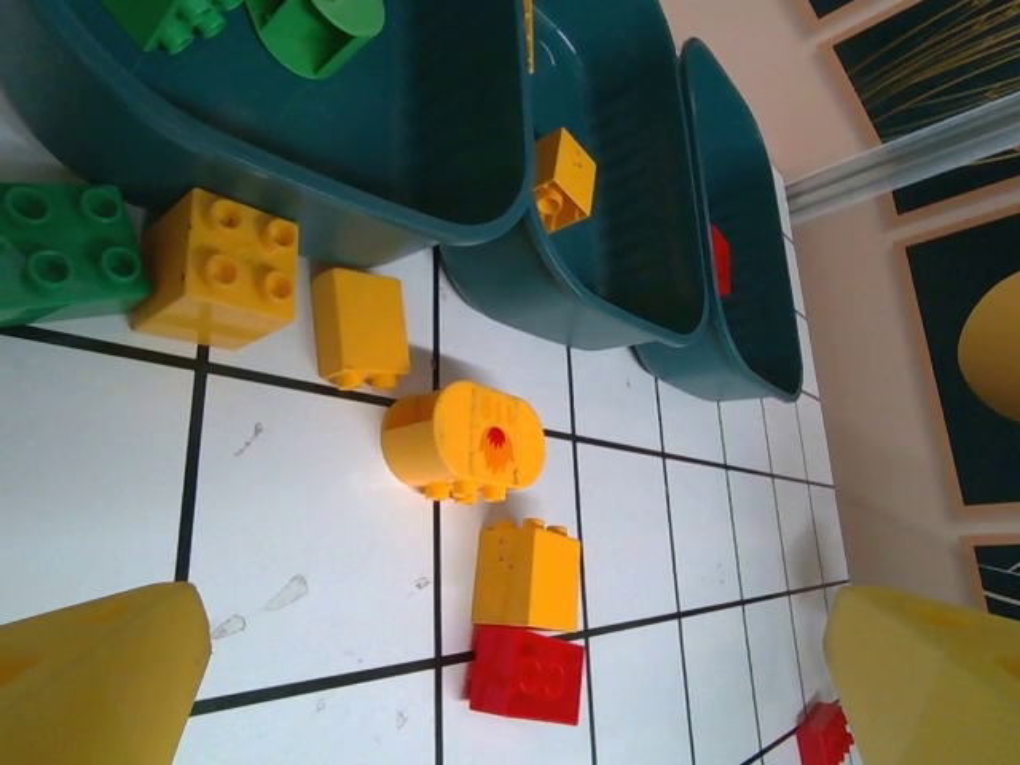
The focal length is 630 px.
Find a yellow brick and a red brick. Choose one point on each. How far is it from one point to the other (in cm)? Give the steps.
Yellow brick: pixel (529, 576), depth ≈ 25.0 cm
Red brick: pixel (529, 674), depth ≈ 24.8 cm
Gap across the image ≈ 3.9 cm
Depth gap = 25.0 - 24.8 = 0.2 cm
Straight-line distance = √(gap across the image² + depth gap²) = √(3.9² + 0.2²) = 3.9 cm
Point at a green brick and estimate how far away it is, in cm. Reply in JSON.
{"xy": [64, 247], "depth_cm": 15.8}
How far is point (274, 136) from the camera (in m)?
0.231
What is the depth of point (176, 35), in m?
0.197
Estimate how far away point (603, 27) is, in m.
0.400
